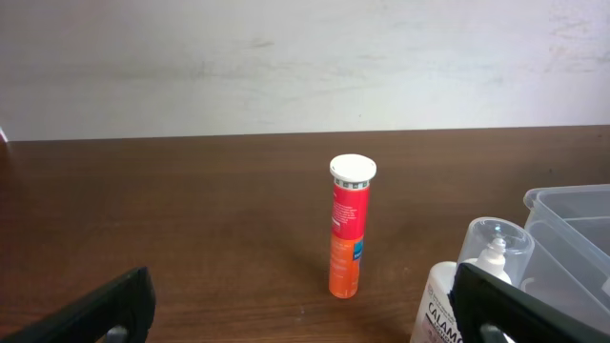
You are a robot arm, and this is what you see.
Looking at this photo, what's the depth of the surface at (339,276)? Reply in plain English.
Somewhere near 28.2 centimeters.
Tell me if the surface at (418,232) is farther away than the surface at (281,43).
no
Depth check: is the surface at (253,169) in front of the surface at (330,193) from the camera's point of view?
no
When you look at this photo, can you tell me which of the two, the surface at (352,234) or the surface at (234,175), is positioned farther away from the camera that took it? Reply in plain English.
I'd go with the surface at (234,175).
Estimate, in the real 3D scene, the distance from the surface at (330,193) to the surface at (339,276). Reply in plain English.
Straight line: 17.8 centimeters.
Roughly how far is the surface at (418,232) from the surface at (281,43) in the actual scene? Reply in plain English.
Estimated: 39.8 centimeters.
